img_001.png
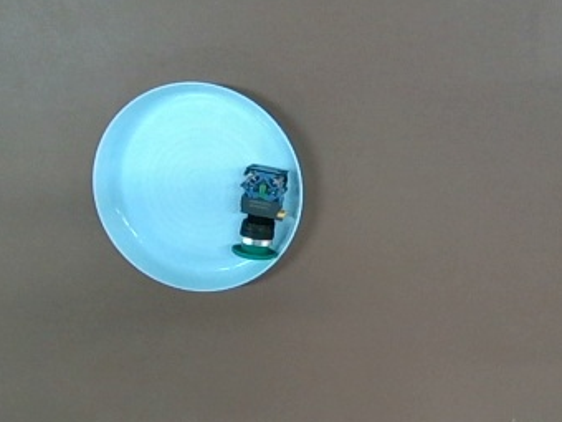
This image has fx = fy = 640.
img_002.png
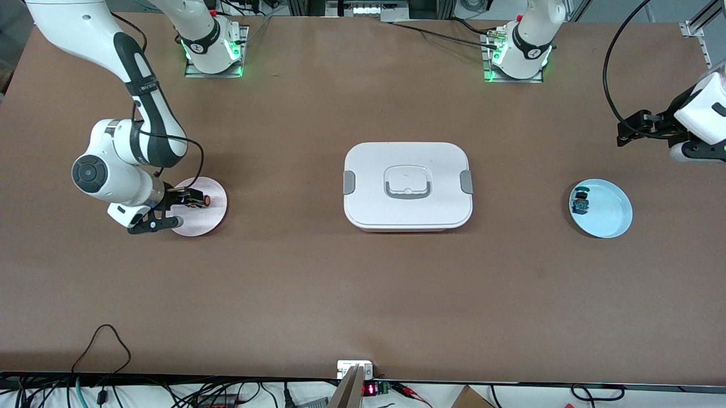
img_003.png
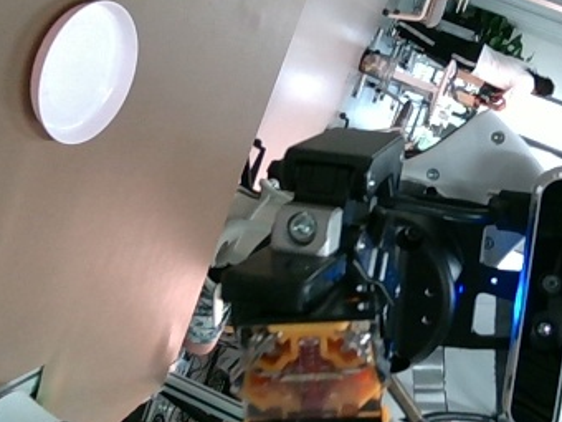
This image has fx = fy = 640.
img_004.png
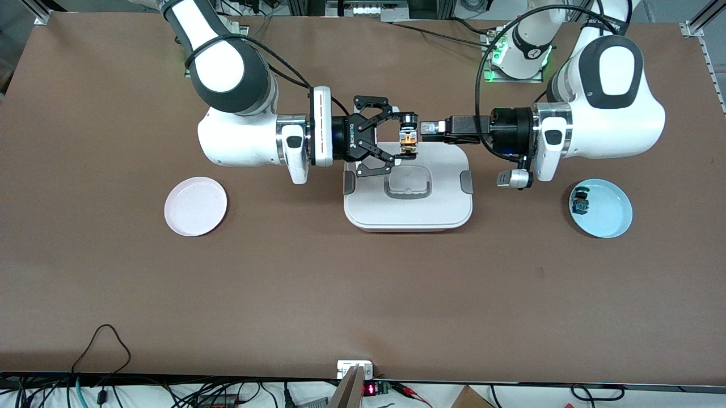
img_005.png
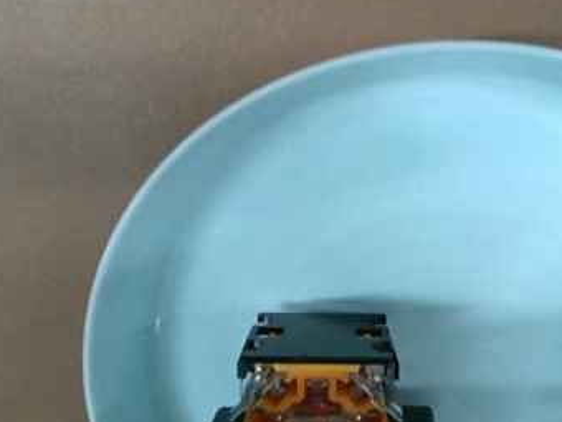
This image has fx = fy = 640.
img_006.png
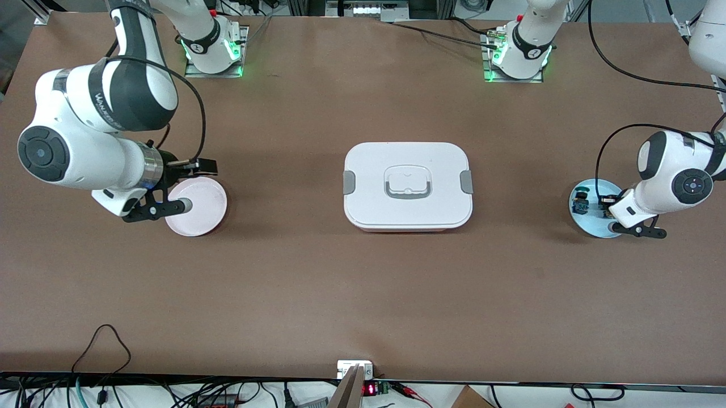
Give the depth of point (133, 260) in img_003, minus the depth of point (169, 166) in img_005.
40.9 inches
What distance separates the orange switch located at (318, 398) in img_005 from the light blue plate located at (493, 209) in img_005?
2.2 inches
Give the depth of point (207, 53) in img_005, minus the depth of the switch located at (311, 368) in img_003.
-2.4 inches
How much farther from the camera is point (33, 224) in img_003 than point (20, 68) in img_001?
11.0 inches
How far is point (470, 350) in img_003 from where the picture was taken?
11.8 inches
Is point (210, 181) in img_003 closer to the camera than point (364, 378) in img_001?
no
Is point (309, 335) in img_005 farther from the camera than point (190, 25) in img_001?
no
